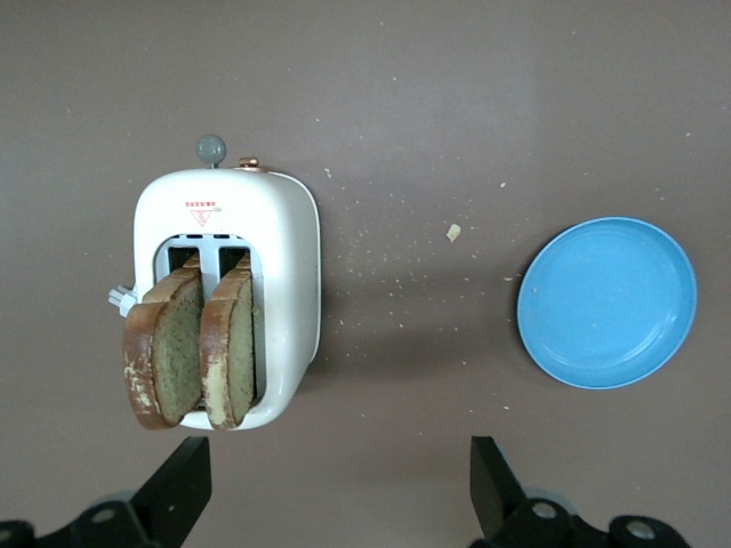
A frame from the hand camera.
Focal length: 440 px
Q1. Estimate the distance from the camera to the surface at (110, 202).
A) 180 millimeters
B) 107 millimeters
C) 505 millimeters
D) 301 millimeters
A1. C

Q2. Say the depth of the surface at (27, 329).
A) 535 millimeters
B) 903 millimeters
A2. A

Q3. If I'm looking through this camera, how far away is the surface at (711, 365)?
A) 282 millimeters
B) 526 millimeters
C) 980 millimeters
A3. B

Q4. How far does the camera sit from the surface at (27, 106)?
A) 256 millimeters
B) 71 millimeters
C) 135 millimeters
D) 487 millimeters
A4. D

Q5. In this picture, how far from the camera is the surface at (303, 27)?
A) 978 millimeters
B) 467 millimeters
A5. B

